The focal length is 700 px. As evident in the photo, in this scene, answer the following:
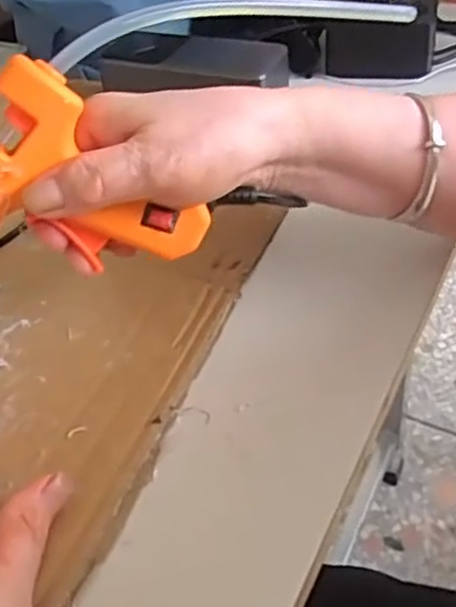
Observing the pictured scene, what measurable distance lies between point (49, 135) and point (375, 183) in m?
0.151

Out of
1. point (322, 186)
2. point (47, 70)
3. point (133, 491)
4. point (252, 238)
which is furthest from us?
point (252, 238)

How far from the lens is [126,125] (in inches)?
11.09

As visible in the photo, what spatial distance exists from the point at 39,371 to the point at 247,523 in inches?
4.72

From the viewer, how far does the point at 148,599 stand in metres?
0.277

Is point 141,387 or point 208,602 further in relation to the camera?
point 141,387

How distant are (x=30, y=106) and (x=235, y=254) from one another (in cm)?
16.2

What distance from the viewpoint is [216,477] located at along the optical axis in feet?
1.007

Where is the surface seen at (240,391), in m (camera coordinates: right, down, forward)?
(0.004, 0.038, 0.335)

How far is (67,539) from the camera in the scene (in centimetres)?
28.5

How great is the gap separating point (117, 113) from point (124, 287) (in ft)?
0.399

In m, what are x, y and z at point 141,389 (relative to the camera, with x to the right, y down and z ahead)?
(-0.042, 0.039, 0.336)

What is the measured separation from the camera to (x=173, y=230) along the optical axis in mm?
307

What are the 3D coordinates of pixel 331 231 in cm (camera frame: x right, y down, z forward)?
(5.8, -4.3, 40.7)

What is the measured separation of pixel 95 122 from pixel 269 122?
7.4cm

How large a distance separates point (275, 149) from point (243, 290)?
10.2cm

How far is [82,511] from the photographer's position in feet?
0.961

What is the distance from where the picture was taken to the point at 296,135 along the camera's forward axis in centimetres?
29.9

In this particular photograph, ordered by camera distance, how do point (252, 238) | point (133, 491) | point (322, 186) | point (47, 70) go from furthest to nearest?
point (252, 238)
point (322, 186)
point (133, 491)
point (47, 70)

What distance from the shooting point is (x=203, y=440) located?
1.040 feet

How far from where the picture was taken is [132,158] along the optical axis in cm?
27.3

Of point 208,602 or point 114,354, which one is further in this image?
point 114,354

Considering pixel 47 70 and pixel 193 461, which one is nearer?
pixel 47 70
